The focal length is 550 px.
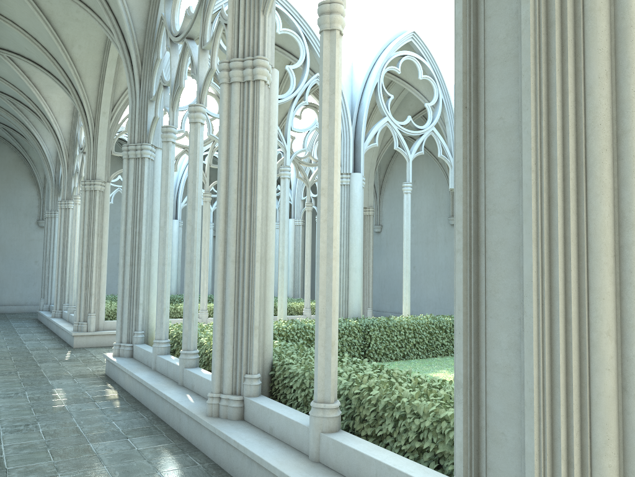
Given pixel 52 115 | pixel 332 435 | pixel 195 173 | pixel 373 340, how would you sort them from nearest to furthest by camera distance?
pixel 332 435, pixel 195 173, pixel 373 340, pixel 52 115

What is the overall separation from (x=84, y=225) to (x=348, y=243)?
21.9 feet

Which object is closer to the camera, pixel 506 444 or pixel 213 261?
pixel 506 444

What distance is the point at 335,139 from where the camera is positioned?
176 inches

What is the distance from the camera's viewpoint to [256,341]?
555 centimetres

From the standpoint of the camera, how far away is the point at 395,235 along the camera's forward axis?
2333 centimetres

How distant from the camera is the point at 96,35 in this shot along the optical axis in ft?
41.8

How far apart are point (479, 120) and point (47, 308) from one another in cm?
2065

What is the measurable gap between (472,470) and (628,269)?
1203 millimetres

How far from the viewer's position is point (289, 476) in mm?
3961

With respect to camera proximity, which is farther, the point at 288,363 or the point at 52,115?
the point at 52,115

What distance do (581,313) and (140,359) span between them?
788 cm

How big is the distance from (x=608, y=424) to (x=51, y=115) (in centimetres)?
1794

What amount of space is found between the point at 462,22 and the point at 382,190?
21485 millimetres

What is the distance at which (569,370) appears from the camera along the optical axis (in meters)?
2.37

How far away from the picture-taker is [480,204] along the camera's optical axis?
110 inches

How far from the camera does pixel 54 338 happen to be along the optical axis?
14.8m

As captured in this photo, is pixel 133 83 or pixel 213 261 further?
pixel 213 261

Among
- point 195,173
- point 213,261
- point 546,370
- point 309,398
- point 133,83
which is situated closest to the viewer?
point 546,370

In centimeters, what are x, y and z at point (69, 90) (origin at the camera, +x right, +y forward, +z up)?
(-615, 1366, 366)

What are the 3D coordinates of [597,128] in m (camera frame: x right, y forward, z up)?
(1.23, 2.41, 0.48)

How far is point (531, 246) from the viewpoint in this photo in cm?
242

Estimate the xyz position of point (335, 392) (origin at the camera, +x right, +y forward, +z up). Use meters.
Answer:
(0.14, 4.41, -1.23)
